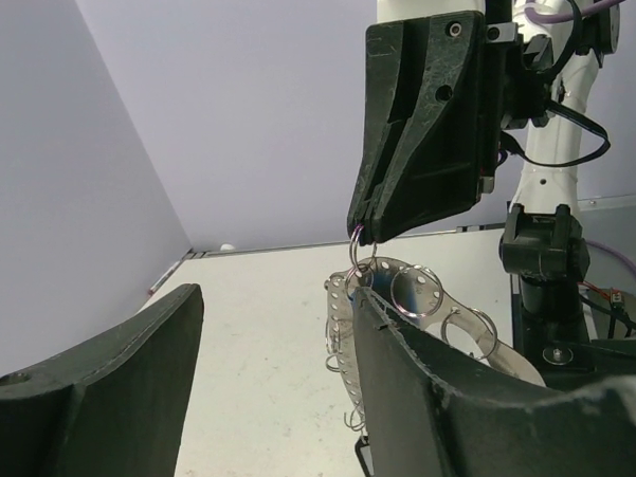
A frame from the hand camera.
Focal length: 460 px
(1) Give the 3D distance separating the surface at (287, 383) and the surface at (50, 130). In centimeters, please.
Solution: 63.3 cm
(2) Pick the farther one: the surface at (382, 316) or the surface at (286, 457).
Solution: The surface at (286, 457)
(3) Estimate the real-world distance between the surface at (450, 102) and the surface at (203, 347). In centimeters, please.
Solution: 63.9 cm
